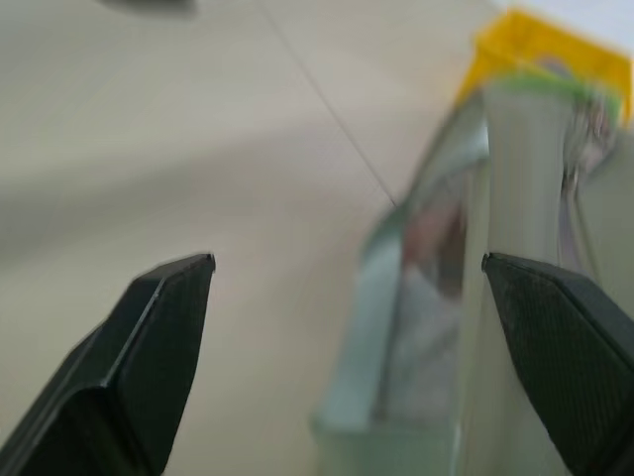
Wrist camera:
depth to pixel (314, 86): 42.8 cm
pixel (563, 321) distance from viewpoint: 7.1 cm
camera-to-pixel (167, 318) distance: 7.1 cm
